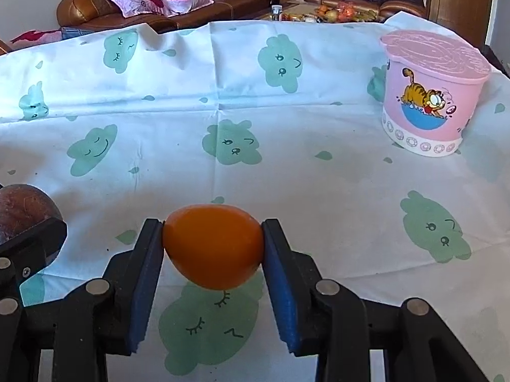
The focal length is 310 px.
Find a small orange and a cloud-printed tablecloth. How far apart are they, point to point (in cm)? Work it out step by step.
Small orange: pixel (213, 247), depth ≈ 10.3 cm
Cloud-printed tablecloth: pixel (307, 153), depth ≈ 23.6 cm
Gap in the image plane ≈ 8.1 cm
Depth gap = 23.6 - 10.3 = 13.3 cm
Total distance = √(gap in the image plane² + depth gap²) = √(8.1² + 13.3²) = 15.6 cm
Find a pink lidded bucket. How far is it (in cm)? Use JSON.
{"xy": [431, 102], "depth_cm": 19.0}
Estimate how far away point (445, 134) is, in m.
0.199
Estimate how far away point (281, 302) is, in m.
0.080
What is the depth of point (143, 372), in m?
0.116
